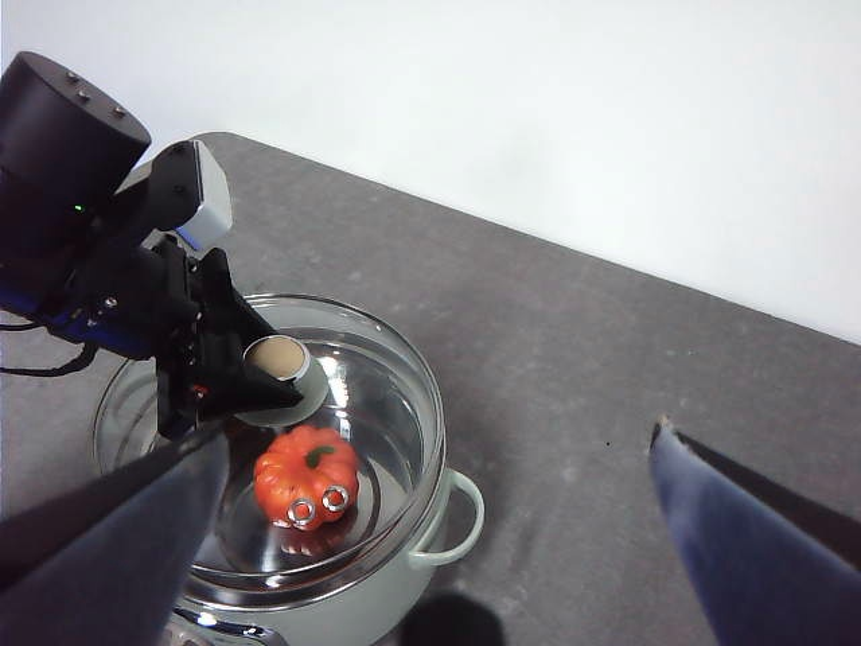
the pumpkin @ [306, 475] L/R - Left
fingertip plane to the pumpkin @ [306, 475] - 26.3 cm
